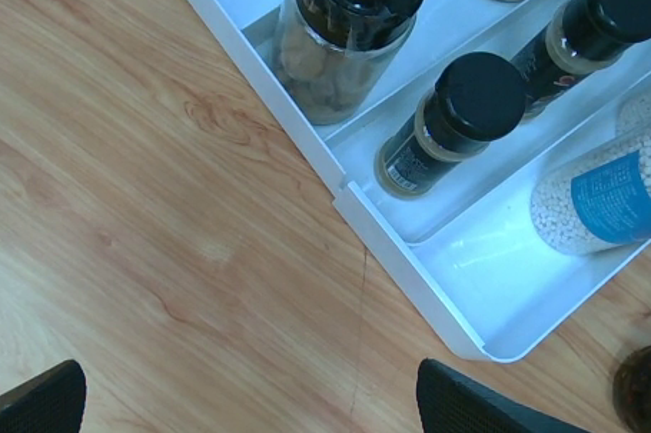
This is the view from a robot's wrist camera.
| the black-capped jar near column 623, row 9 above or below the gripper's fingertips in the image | above |
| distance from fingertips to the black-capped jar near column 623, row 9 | 25cm |
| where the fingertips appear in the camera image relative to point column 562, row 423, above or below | above |
